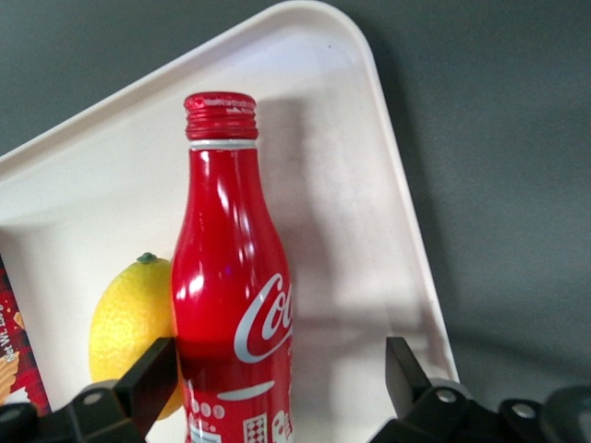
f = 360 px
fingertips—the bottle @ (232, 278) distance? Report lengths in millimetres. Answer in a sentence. The Euclidean distance from the gripper fingertips to the bottle @ (232, 278) is 45 mm.
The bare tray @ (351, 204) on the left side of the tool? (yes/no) No
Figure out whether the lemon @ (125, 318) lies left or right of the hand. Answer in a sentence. The lemon @ (125, 318) lies to the gripper's left.
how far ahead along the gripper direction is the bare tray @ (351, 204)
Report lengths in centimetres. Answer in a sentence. The forward distance from the fingertips along the tool axis to the bare tray @ (351, 204) is 1.4 cm.
